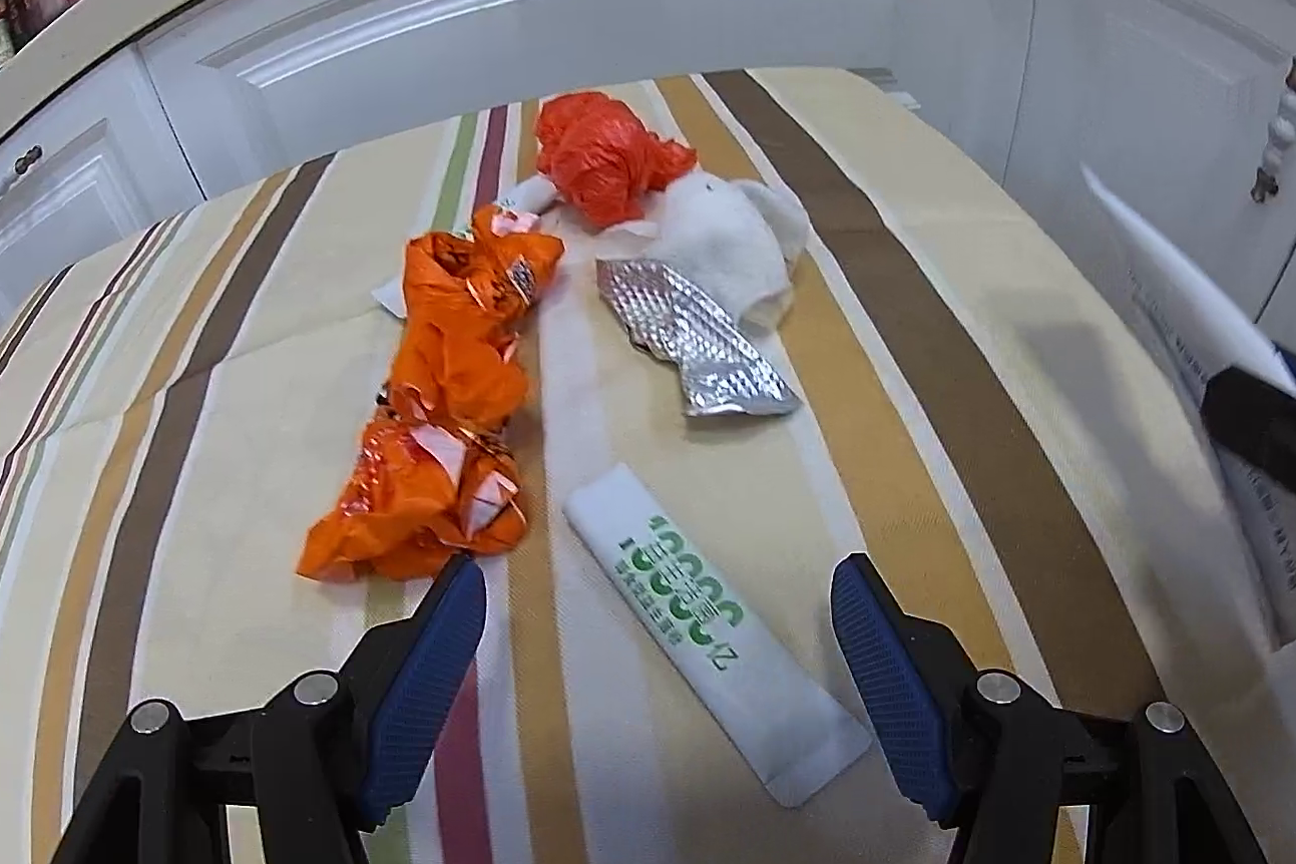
From where this photo was taken, how far away is the striped table @ (960,385)? No need to be exact. 170 mm
Would the white tissue wad @ (730,245) make it through a 27 mm-wide passage? no
nearer the camera? the silver foil packet @ (700,355) or the red crumpled bag @ (604,159) the silver foil packet
how far away is the white tissue wad @ (730,245) from the camera in this shot
No need to be exact. 183 mm
